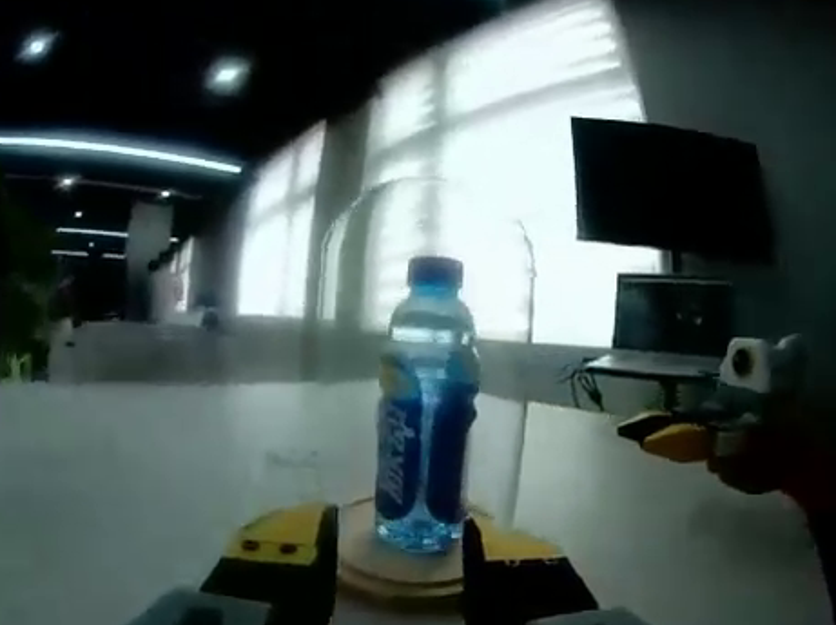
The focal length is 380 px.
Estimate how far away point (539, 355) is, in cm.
150.6
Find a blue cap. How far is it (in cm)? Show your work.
Pixel: (427, 269)
Edge pixels: (408, 270), (461, 272)
Apparent size = sqrt((461 - 408)^2 + (272 - 270)^2) = 53 px
True size ≈ 3.6 cm
Distance = focal length * true size / apparent size = 380 * 3.6 / 53 = 25.8 cm
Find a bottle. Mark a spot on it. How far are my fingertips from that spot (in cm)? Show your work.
Where the fingertips would meet: at (410, 498), depth ≈ 12.4 cm
Bottle: at (430, 368), depth ≈ 24.5 cm
Ahead = object depth - fingertip depth = 24.5 - 12.4 = 12.1 cm
Right of the fingertips ≈ 1.1 cm
Down from the fingertips ≈ -3.9 cm
Straight-line distance = sqrt(ahead^2 + right^2 + down^2) = sqrt(12.1^2 + 1.1^2 + (-3.9)^2) = 12.8 cm
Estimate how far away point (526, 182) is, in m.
1.545
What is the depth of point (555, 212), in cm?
144.8
